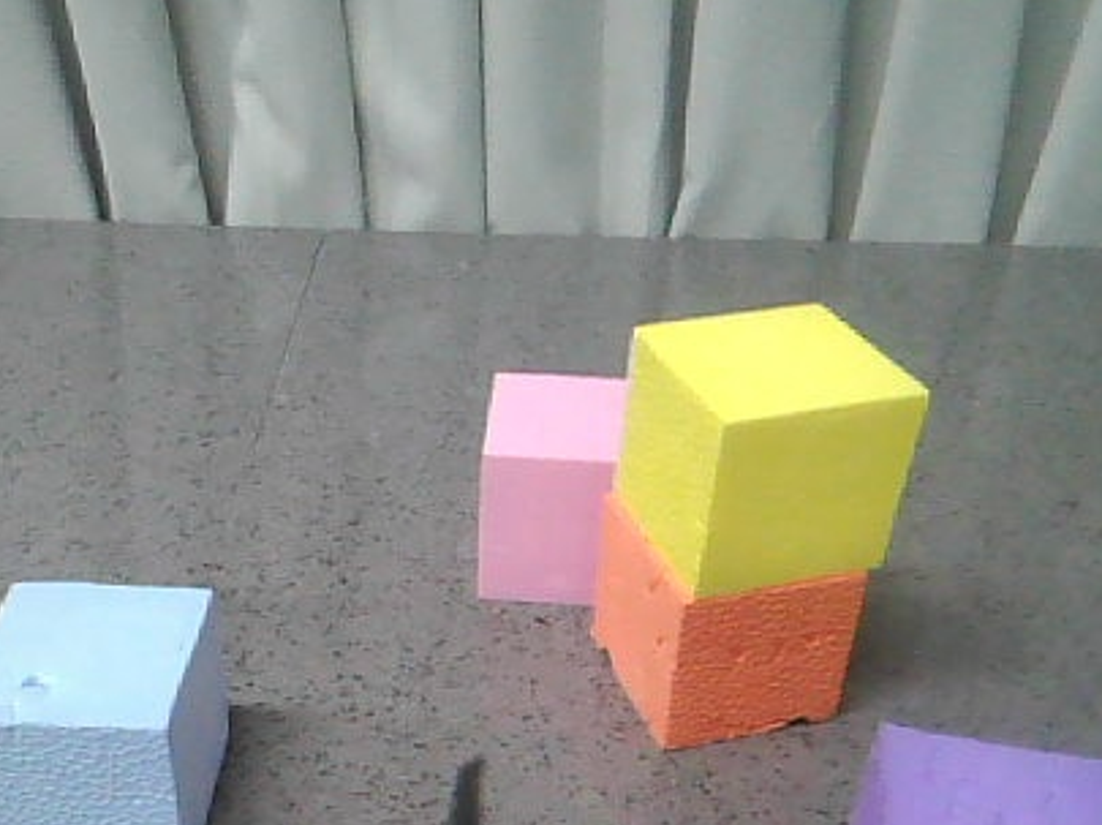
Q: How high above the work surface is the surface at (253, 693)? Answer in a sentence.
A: Measured up from the work surface, the surface at (253, 693) is at 0.0cm.
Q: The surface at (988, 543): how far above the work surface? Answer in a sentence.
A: Measured up from the work surface, the surface at (988, 543) is at 0.0cm.
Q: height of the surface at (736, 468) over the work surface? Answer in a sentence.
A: Relative to the work surface, the height of the surface at (736, 468) is 10.3cm.
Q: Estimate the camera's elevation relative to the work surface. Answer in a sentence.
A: The camera is 29.5cm above the work surface.
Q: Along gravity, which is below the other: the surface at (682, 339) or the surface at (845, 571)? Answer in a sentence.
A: The one that's lower is the surface at (845, 571).
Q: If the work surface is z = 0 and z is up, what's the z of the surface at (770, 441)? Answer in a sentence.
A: The surface at (770, 441) is 11.0cm above the work surface.
